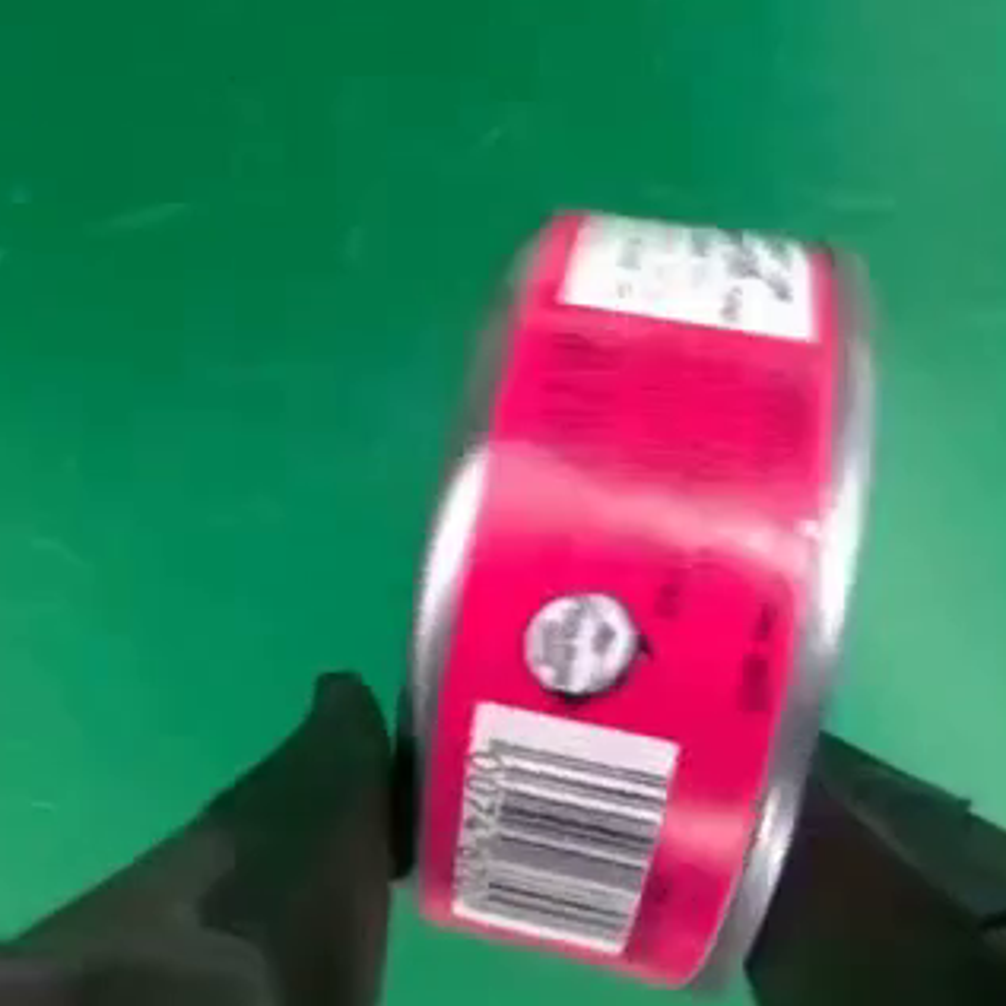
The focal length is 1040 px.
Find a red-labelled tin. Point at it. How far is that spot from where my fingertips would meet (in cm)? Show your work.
Where the fingertips would meet: pixel (547, 728), depth ~ 10.9 cm
Red-labelled tin: pixel (655, 595), depth ~ 7.5 cm
Ahead = object depth - fingertip depth = 7.5 - 10.9 = -3.4 cm
Right of the fingertips ~ 0.4 cm
Down from the fingertips ~ -1.5 cm
Straight-line distance = sqrt(ahead**2 + right**2 + down**2) = sqrt((-3.4)**2 + 0.4**2 + (-1.5)**2) = 3.7 cm
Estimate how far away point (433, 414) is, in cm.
16.9
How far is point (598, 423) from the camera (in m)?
0.08
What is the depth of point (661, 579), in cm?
7.5
